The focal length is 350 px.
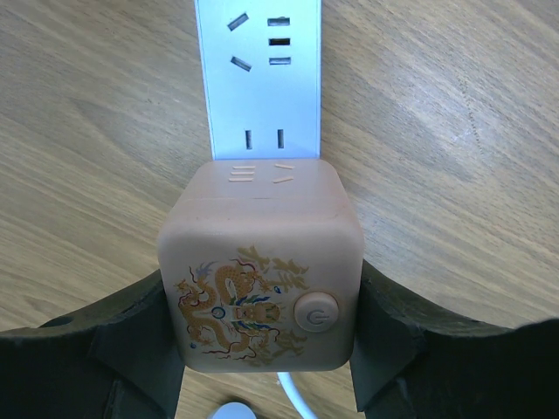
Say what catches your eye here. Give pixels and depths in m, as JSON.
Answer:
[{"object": "white socket strip", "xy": [262, 79], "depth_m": 0.128}, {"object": "pink cube plug", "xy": [262, 262], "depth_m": 0.093}]

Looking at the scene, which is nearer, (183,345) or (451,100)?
(183,345)

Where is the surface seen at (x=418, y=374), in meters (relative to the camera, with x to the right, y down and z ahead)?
(0.026, 0.030, 0.064)

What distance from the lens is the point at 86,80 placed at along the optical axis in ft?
0.514

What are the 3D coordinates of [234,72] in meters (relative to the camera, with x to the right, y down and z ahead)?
(-0.017, -0.052, 0.127)

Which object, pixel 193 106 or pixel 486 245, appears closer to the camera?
pixel 193 106

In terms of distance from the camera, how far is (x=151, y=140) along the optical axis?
0.167m

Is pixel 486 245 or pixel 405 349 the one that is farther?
pixel 486 245

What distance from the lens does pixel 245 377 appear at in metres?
0.237

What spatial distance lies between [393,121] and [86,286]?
199 mm

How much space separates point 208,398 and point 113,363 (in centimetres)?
20.7

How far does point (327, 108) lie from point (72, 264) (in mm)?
172

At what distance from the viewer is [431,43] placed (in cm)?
14.1

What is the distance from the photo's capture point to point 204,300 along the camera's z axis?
0.322 ft

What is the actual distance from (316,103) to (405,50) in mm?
48

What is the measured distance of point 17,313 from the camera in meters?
0.224

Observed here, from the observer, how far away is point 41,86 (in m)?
0.159

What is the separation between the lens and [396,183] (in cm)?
16.9
